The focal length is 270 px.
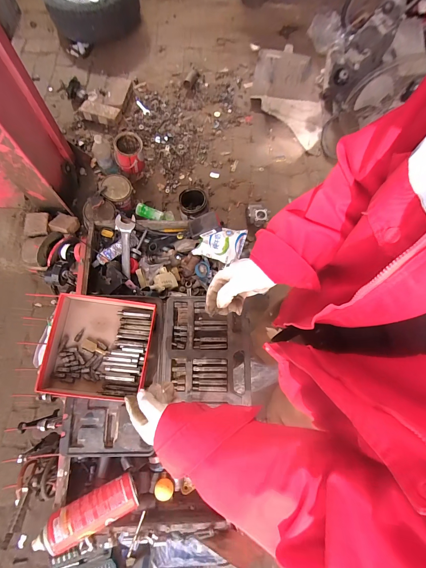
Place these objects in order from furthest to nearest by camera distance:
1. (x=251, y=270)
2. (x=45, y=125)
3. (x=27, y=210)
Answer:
1. (x=27, y=210)
2. (x=45, y=125)
3. (x=251, y=270)

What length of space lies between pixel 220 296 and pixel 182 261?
0.28 m

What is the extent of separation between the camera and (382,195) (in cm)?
26.4

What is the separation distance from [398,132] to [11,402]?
1587 millimetres

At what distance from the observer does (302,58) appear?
5.758ft

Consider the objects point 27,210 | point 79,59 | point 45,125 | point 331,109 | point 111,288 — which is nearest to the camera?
point 111,288

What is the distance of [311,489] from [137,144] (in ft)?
5.20

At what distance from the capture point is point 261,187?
5.210ft

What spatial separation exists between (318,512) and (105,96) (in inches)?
77.13

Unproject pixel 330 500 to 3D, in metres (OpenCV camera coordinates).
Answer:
(0.121, 0.224, 0.272)

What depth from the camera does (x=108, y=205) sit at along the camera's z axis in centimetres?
127.7

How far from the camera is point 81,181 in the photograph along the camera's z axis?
1402mm

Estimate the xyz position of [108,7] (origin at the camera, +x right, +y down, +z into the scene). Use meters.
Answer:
(-0.554, -1.450, 1.479)

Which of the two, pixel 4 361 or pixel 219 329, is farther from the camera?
pixel 4 361

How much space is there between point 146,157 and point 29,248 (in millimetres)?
766

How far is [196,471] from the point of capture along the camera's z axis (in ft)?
1.07

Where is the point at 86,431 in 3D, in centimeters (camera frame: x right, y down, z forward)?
(-26.3, 30.8, 54.0)

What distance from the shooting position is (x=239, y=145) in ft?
5.39

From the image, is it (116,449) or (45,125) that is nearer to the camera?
(116,449)

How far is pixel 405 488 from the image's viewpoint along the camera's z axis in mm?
189

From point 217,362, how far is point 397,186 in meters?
0.45

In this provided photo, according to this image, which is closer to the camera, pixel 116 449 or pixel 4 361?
pixel 116 449

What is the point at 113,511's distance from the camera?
48.4cm
